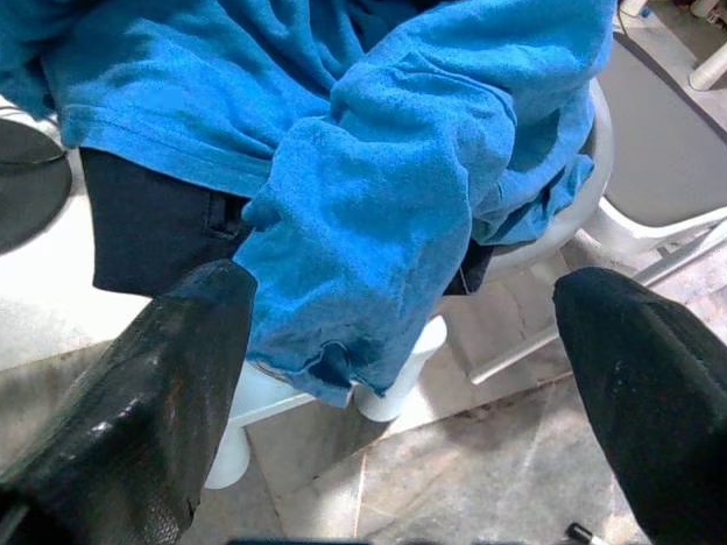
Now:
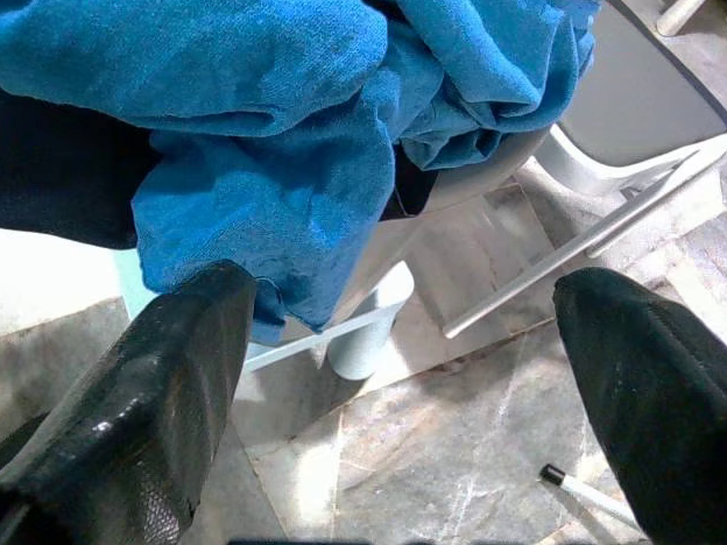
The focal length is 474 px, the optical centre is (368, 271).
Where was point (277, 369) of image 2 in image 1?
[305, 407]
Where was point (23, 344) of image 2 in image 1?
[64, 367]
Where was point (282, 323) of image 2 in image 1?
[349, 386]
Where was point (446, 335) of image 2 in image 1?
[473, 381]
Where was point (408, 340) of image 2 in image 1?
[434, 385]
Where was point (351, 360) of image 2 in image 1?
[377, 401]
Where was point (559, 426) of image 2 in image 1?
[587, 483]
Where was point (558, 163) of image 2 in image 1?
[594, 221]
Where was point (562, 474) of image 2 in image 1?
[589, 534]
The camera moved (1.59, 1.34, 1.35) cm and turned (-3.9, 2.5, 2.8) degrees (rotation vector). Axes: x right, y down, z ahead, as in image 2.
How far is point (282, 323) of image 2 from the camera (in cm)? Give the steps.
Same point in image 1: (349, 386)
Lens distortion: small
Corrected for the turn = (349, 386) rotated by (3.9, -2.5, -2.8) degrees = (333, 354)
Disparity in x = 333 − 282 = 51 px
Pixels from centre = 333 − 368 = -35 px
Depth = (focal length × move right − pixels from centre × move ahead) ÷ disparity = (474 × 1.59 − (-35) × 1.35) ÷ 51 = (753.66 − (-47.25)) ÷ 51 = 800.91 ÷ 51 = 15.7 cm
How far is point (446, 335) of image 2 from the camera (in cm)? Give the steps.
Same point in image 1: (473, 381)
Lens distortion: small
Corrected for the turn = (473, 381) rotated by (3.9, -2.5, -2.8) degrees = (455, 342)
Disparity in x = 455 − 446 = 9 px, too small to triangulate
Depth ≈ 79.5 cm
